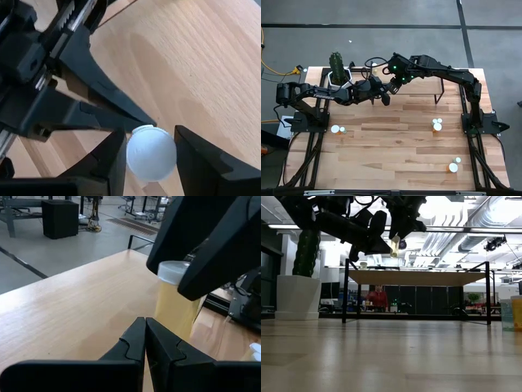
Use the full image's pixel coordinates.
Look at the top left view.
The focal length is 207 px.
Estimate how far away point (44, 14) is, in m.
0.41
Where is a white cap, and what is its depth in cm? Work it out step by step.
Position in the image: (151, 151)
Opposite edges: (151, 124), (151, 181)
Span in pixels = 181 - 124 = 57 px
Physical span: about 2.6 cm
Depth = focal length * physical span / span in pixels = 207 * 2.6 / 57 = 9.4 cm
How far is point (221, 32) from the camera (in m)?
0.21
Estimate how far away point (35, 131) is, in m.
0.11
